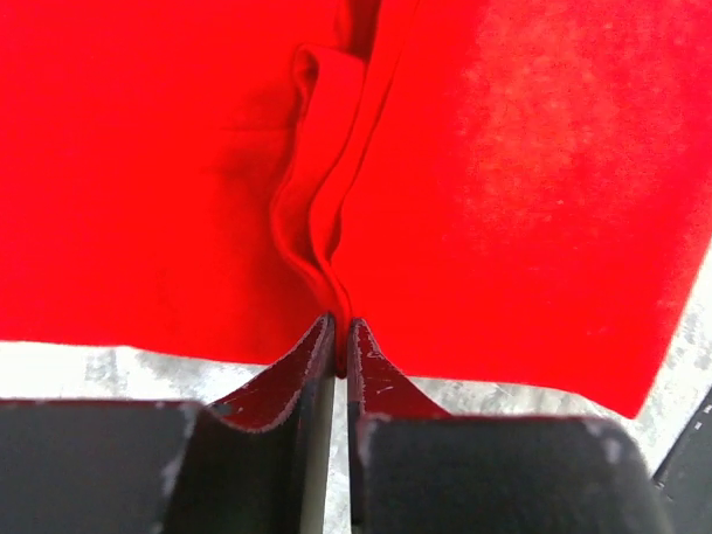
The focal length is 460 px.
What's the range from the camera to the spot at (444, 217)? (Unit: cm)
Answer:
Maybe 17.0 cm.
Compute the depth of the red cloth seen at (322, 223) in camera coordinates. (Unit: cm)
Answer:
About 16.1 cm from the camera.
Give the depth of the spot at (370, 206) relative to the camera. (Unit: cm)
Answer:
It's 16.3 cm away.
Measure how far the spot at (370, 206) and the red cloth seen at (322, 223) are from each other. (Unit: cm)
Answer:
Roughly 1.8 cm in a straight line.
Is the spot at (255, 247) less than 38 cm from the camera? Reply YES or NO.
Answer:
YES
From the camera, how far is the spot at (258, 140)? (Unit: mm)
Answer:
The spot at (258, 140) sits about 151 mm away.
